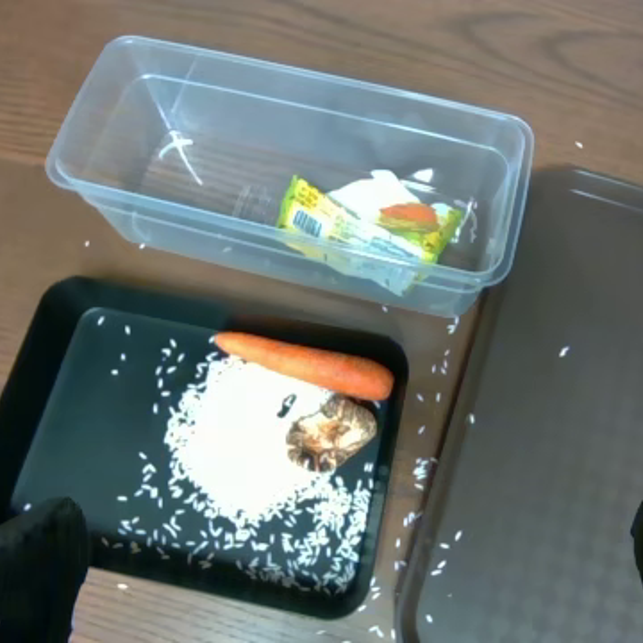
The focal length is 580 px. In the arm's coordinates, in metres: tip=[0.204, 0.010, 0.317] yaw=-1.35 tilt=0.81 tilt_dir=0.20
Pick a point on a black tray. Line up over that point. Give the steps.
Black tray: pixel (61, 452)
Spot straight below the gripper: (348, 533)
Error right in the picture: about -0.208 m
Error up in the picture: about 0.051 m
Picture right, in the arm's axes = (cos(yaw), sin(yaw)) = (cos(-1.35), sin(-1.35)) = (0.219, -0.976)
Picture up, in the arm's axes = (-sin(yaw), cos(yaw)) = (0.976, 0.219)
Move = error right * picture right + error up * picture up = -0.208 * (0.219, -0.976) + 0.051 * (0.976, 0.219) = (0.004, 0.214) m
Target = tip + move = (0.204, 0.010) + (0.004, 0.214) = (0.208, 0.224) m
Distance to move = sqrt(0.004^2 + 0.214^2) = 0.214 m
Lined up already (within 0.02 m)? 0.214 >= 0.02, so no
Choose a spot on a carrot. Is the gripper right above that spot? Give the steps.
Carrot: pixel (338, 372)
Spot straight below the gripper: (348, 533)
Error right in the picture: about -0.011 m
Error up in the picture: about 0.108 m
Picture right, in the arm's axes = (cos(yaw), sin(yaw)) = (cos(-1.35), sin(-1.35)) = (0.219, -0.976)
Picture up, in the arm's axes = (-sin(yaw), cos(yaw)) = (0.976, 0.219)
Move = error right * picture right + error up * picture up = -0.011 * (0.219, -0.976) + 0.108 * (0.976, 0.219) = (0.103, 0.034) m
Target = tip + move = (0.204, 0.010) + (0.103, 0.034) = (0.307, 0.044) m
Distance to move = sqrt(0.103^2 + 0.034^2) = 0.108 m
Lined up (within 0.02 m)? 0.108 >= 0.02, so no
